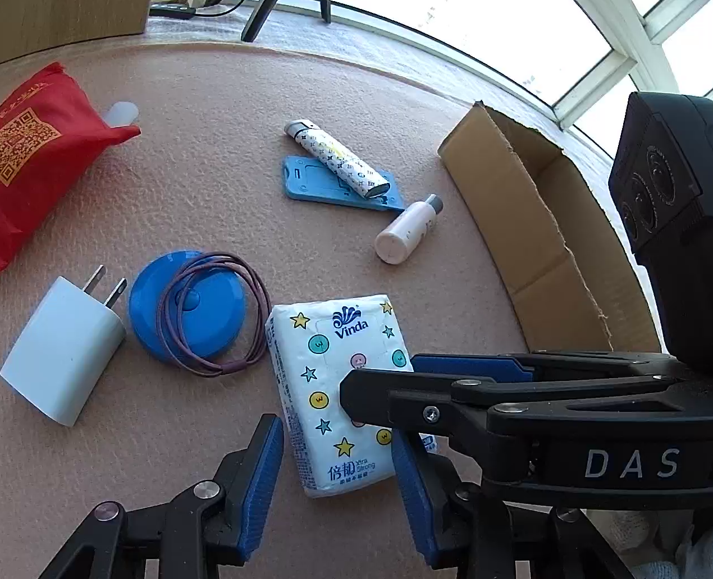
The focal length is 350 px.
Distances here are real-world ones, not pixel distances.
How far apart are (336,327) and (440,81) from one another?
47.3 cm

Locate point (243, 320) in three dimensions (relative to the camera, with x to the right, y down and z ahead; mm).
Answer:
(-46, 12, 135)

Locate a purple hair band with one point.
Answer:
[246, 310]

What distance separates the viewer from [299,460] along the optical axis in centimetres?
11.5

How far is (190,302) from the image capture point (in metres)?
0.126

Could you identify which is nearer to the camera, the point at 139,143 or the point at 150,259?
the point at 150,259

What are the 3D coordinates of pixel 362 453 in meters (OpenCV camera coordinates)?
(0.003, 0.058, 0.114)

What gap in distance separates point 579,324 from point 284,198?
0.637 ft

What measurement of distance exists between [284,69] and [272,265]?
0.732 ft

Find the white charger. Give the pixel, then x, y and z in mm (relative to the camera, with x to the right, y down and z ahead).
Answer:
[63, 349], at (-102, 17, 87)

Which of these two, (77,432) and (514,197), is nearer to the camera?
(77,432)

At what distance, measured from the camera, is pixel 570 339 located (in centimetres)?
19.1

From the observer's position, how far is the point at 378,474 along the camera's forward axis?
0.112 meters

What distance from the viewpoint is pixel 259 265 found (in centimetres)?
16.4

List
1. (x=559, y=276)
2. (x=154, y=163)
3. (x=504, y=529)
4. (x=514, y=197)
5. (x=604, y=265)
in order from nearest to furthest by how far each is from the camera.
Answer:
(x=504, y=529) → (x=154, y=163) → (x=559, y=276) → (x=514, y=197) → (x=604, y=265)

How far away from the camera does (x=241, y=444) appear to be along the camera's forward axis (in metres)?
0.121

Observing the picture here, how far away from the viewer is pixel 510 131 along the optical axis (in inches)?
11.36

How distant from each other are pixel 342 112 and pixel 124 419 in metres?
0.269

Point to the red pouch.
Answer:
(21, 175)

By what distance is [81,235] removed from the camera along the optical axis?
128 mm

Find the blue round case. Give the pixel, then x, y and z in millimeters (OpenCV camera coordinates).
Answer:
(192, 307), at (-65, 6, 126)
